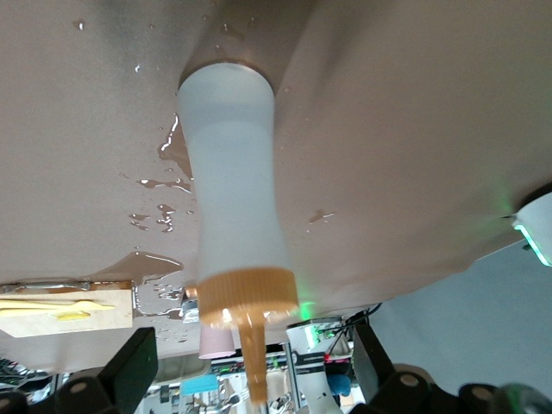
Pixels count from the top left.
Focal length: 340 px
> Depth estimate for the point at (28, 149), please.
26.2 cm
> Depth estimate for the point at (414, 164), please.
37.5 cm
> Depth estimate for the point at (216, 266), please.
17.1 cm
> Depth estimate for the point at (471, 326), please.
153.2 cm
